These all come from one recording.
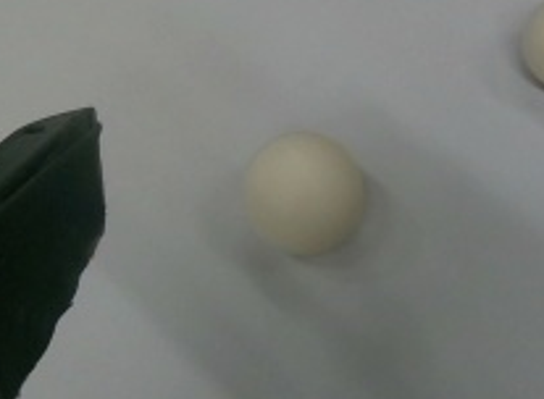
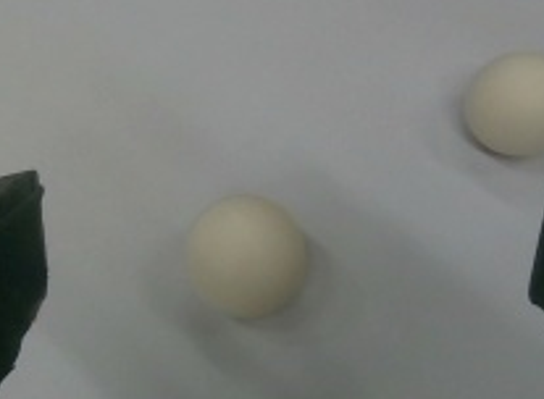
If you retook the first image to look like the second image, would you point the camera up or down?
up

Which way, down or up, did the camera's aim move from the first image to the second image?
up

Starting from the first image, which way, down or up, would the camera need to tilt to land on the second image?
up

